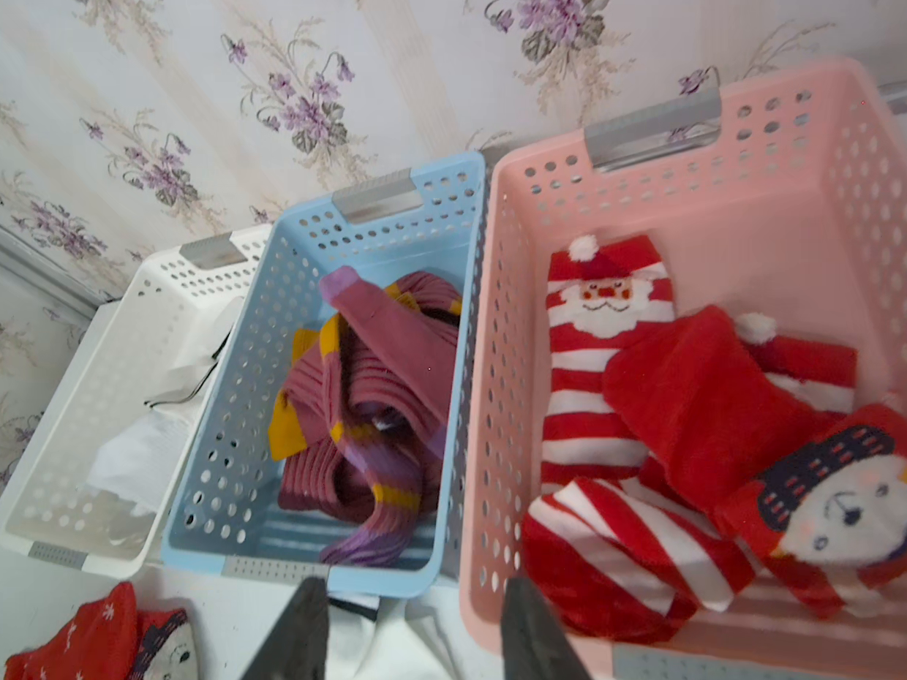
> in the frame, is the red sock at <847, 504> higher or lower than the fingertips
higher
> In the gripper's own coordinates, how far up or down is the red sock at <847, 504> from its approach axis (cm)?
7.0 cm down
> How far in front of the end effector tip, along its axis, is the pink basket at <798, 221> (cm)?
roughly 25.5 cm
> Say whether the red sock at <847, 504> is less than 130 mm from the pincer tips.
no
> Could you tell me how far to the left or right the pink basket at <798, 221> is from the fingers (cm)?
25.5 cm right
